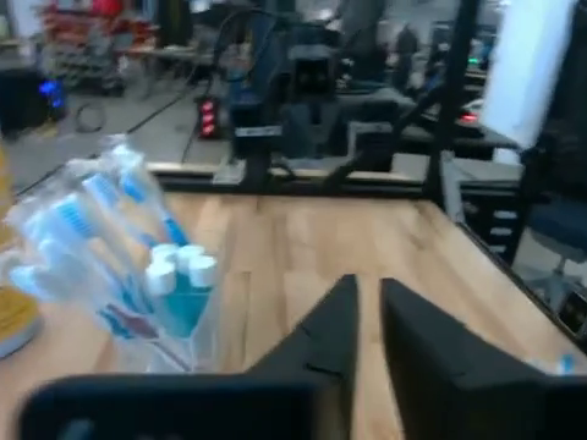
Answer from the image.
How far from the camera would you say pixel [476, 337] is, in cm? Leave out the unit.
6.8
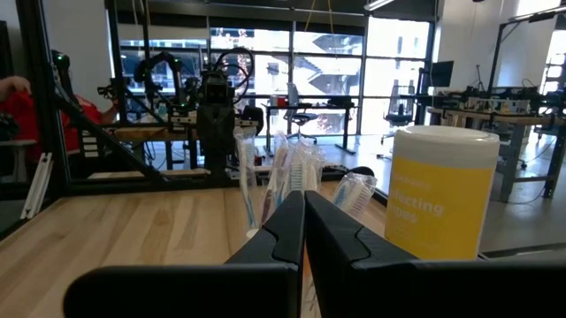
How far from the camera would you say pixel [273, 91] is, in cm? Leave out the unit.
457.4
